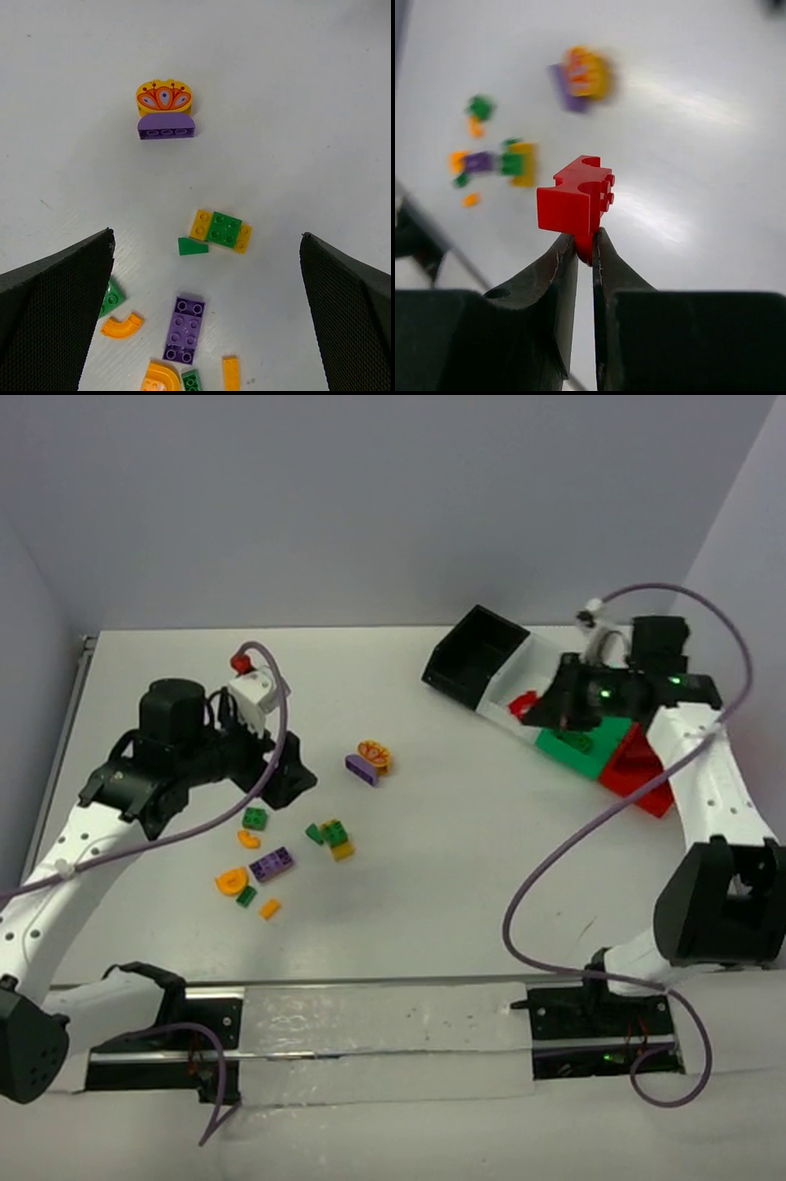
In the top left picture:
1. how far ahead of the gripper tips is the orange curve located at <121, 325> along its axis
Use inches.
1.1 inches
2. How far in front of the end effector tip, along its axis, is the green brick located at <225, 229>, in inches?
4.3 inches
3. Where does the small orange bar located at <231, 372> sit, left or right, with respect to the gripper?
Right
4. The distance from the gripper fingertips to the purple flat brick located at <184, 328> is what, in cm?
21.6 centimeters
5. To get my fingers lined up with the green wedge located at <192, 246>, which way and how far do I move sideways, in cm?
2.4 centimeters left
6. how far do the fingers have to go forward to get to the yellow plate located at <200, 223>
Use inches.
4.8 inches
